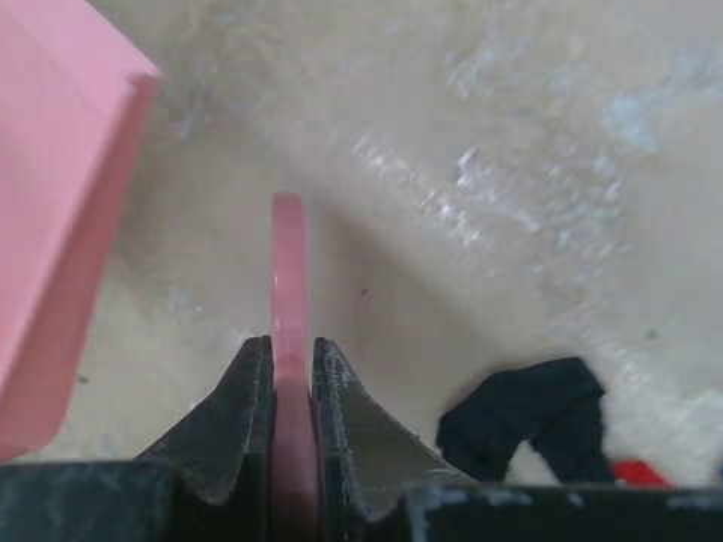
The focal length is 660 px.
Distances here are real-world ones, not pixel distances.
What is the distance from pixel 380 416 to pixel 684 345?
25.6cm

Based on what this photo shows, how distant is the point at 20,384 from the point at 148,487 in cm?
11.2

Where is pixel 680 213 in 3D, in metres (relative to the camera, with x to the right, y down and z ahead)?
(0.147, -0.027, 0.317)

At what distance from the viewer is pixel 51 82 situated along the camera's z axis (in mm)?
151

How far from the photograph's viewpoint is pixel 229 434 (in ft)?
0.293

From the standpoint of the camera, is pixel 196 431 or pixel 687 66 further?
pixel 687 66

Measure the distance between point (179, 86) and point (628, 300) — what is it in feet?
0.939

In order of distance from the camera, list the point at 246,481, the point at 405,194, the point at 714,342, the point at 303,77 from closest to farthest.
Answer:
the point at 246,481 < the point at 714,342 < the point at 405,194 < the point at 303,77

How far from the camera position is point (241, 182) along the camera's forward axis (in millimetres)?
385

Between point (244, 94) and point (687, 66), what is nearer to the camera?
point (687, 66)

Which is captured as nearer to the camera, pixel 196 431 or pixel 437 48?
pixel 196 431

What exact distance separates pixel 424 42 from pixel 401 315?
0.149m

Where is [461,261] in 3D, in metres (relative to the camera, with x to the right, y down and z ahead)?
(0.051, -0.005, 0.344)

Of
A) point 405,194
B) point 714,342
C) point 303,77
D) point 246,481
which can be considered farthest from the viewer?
point 303,77

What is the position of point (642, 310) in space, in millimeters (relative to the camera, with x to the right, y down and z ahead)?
(130, 19, 318)

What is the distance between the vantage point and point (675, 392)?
1.018 feet

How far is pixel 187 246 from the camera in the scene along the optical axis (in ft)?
1.284

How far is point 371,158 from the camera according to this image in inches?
14.32

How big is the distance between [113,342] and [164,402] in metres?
0.053

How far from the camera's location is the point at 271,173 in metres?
0.380

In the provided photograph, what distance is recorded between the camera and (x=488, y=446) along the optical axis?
1.049 ft

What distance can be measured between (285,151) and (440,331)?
137mm

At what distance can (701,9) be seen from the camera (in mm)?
324
